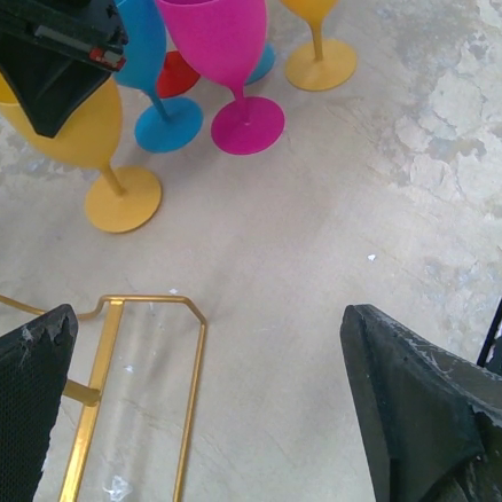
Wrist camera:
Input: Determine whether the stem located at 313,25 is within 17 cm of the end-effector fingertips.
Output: nope
